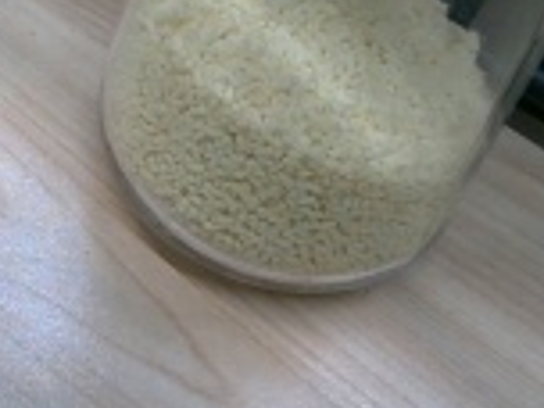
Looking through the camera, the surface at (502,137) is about 23.7 cm away.
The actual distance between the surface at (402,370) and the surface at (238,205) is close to 5.6 cm.
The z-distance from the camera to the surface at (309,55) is 14.1 cm.
